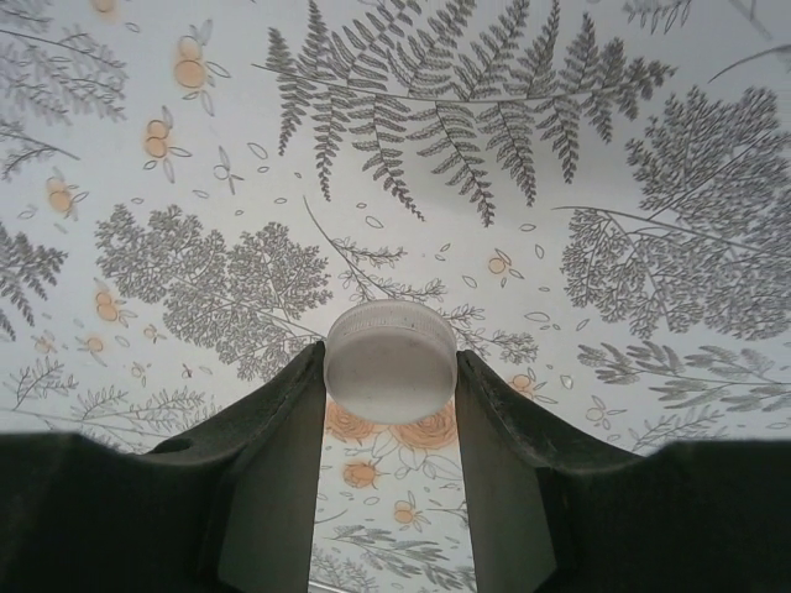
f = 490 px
**What gripper opening do I need for the white cap? Measure in millimeters.**
37 mm.

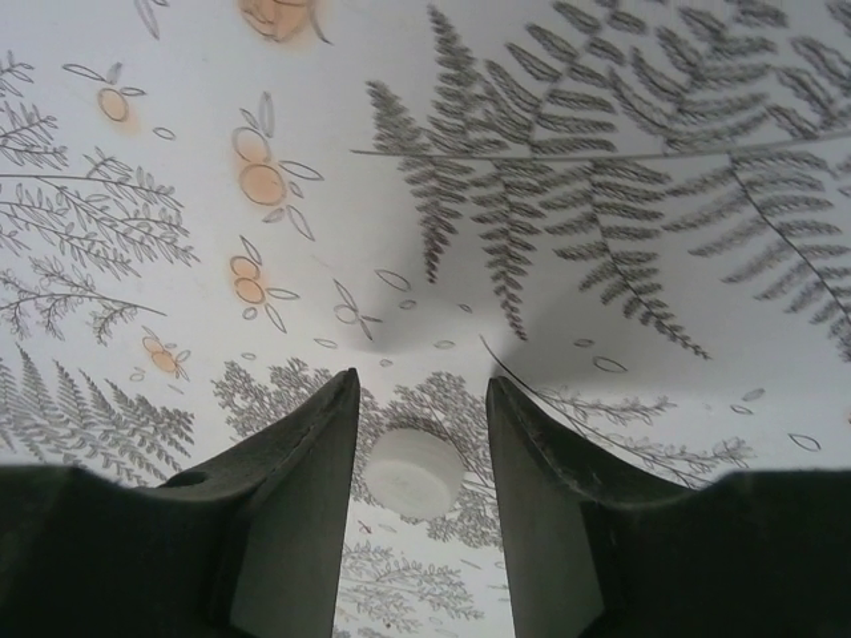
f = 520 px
**What gripper opening do I need for the small white bottle cap? Measure in millimeters.**
31 mm.

